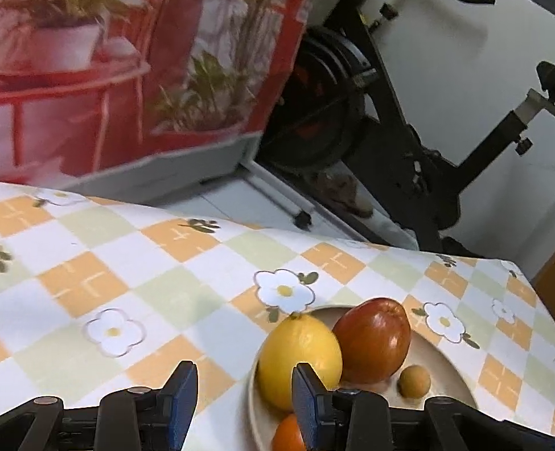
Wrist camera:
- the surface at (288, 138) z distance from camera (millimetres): 1392
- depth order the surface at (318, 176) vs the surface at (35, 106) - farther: surface at (318, 176)
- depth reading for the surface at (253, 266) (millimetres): 390
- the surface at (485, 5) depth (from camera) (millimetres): 1134
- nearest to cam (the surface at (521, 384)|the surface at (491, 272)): surface at (521, 384)
